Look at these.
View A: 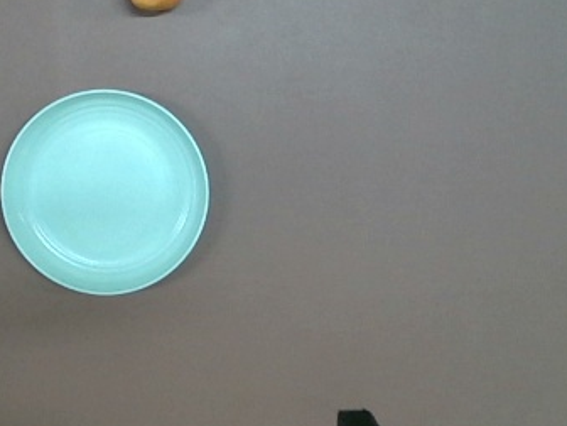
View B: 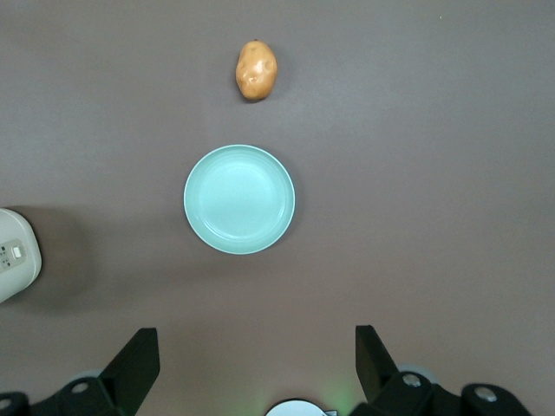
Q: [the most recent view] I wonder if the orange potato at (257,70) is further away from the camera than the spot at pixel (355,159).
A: no
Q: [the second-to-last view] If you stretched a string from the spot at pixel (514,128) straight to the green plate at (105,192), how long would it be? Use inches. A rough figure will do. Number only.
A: 16
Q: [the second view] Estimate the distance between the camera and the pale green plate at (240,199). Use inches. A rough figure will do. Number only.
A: 24
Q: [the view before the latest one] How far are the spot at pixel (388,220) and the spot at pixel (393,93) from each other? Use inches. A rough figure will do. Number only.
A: 5
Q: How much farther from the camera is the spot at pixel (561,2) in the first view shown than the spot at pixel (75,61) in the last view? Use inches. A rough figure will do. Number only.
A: 4
